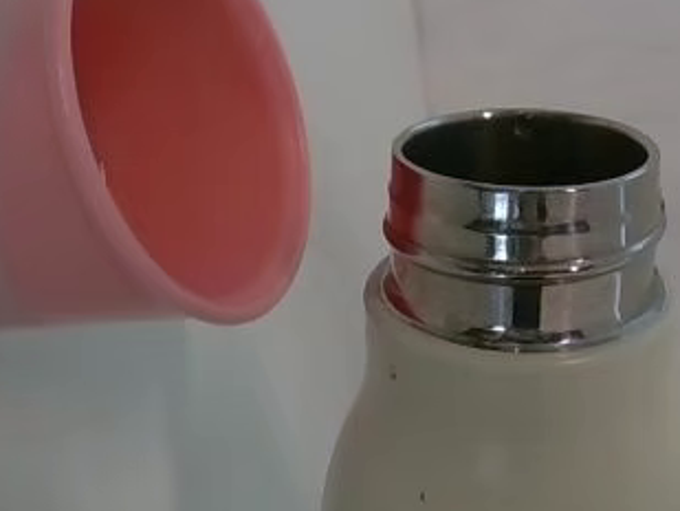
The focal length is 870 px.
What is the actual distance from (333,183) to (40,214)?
0.271m

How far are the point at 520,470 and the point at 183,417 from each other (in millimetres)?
156

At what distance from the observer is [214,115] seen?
17.8 cm

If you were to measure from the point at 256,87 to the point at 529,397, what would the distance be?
0.289ft

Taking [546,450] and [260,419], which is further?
[260,419]

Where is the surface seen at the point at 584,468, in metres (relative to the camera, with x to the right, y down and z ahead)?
(0.036, 0.031, 0.122)

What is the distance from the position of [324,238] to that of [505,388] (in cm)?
25.8

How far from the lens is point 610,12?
1.598 ft

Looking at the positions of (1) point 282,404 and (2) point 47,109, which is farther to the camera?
(1) point 282,404

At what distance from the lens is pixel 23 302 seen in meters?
0.142

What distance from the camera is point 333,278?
1.229 ft

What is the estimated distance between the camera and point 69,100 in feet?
0.390

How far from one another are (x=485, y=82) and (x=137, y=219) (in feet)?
1.243

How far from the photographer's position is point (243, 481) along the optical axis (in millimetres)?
284

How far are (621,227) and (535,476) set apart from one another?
3.8 centimetres

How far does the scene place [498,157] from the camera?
0.144m

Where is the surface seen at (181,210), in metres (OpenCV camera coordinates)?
(-0.030, -0.009, 0.177)

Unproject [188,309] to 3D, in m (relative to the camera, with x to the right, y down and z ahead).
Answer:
(-0.022, 0.008, 0.132)

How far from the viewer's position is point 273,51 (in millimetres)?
175

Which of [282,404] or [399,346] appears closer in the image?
[399,346]

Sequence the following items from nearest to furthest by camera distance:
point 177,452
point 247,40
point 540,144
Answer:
point 540,144
point 247,40
point 177,452

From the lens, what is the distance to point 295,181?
17.3 centimetres

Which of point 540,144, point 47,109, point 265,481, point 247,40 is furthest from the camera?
point 265,481
